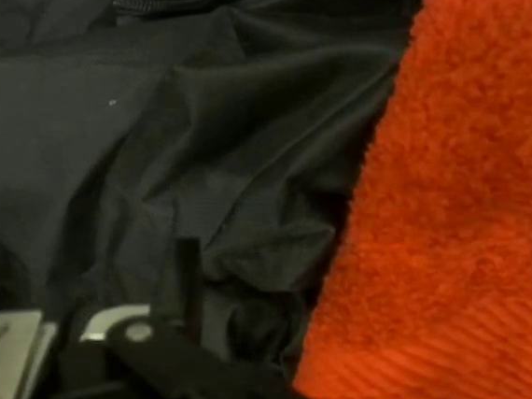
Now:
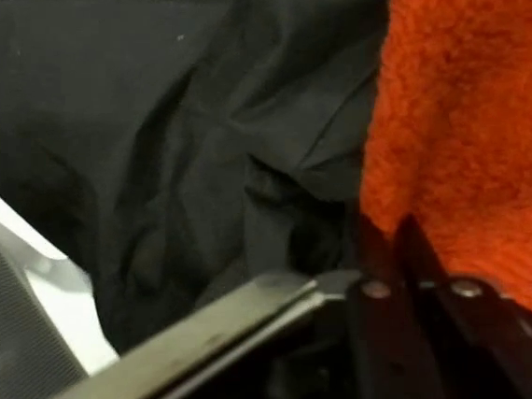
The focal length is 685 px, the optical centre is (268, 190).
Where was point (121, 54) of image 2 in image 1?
[50, 121]
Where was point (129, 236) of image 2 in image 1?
[65, 311]
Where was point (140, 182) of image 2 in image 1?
[74, 254]
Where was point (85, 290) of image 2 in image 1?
hidden
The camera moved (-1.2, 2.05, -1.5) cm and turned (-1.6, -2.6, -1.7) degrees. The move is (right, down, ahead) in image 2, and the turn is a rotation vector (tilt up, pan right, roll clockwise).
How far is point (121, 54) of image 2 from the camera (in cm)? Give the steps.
Same point in image 1: (50, 121)
Lens distortion: small
Without the rotation = (50, 121) rotated by (1.6, 2.6, 1.7) degrees = (85, 97)
Parallax in y = 97 - 54 = 43 px
Pixels from centre = 97 - 190 = -93 px
Depth = (focal length * move down - pixels from centre * move ahead) / parallax = (685 * 2.05 - (-93) * (-1.5)) / 43 = (1404.25 - 139.5) / 43 = 1264.75 / 43 = 29.4 cm
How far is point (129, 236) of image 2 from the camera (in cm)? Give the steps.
Same point in image 1: (65, 311)
Lens distortion: small
Without the rotation = (65, 311) rotated by (1.6, 2.6, 1.7) degrees = (96, 284)
Parallax in y = 284 - 236 = 48 px
Pixels from centre = 284 - 190 = 94 px
Depth = (focal length * move down - pixels from centre * move ahead) / parallax = (685 * 2.05 - 94 * (-1.5)) / 48 = (1404.25 - (-141)) / 48 = 1545.25 / 48 = 32.2 cm
